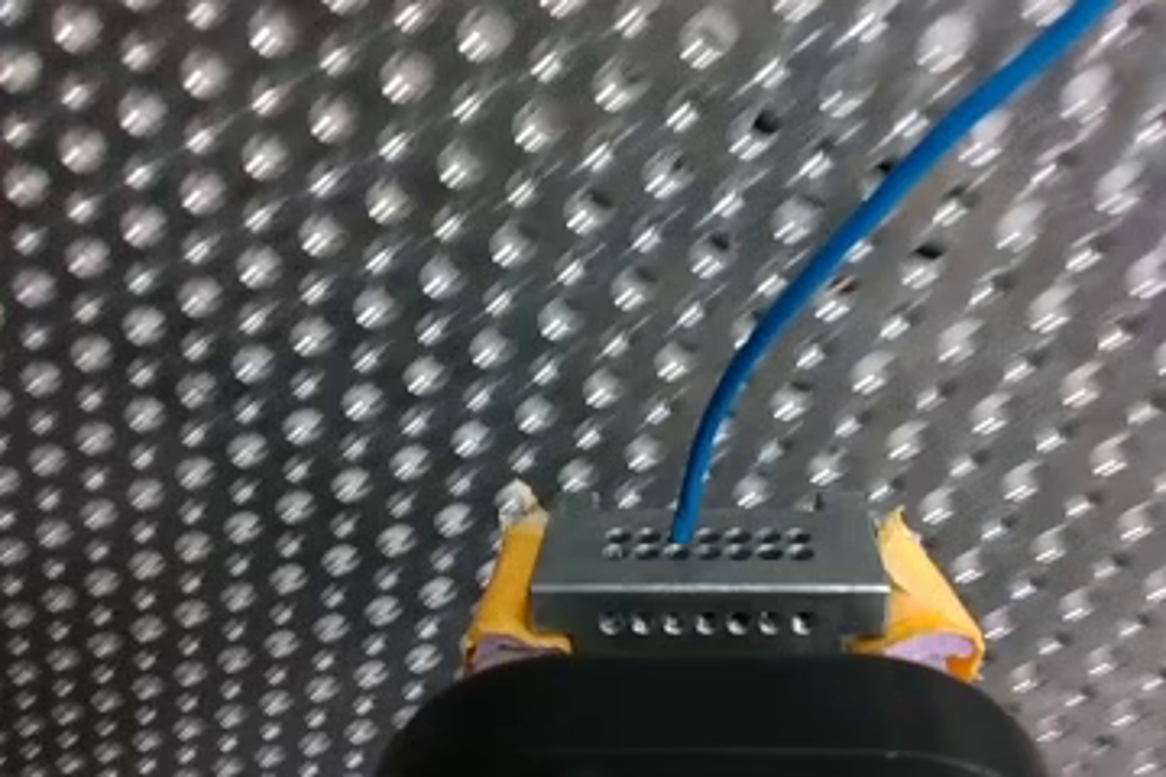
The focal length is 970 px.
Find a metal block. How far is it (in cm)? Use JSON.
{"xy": [775, 587], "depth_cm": 10.8}
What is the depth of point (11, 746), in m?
0.349
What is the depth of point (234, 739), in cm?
32.6
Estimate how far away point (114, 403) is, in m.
0.258
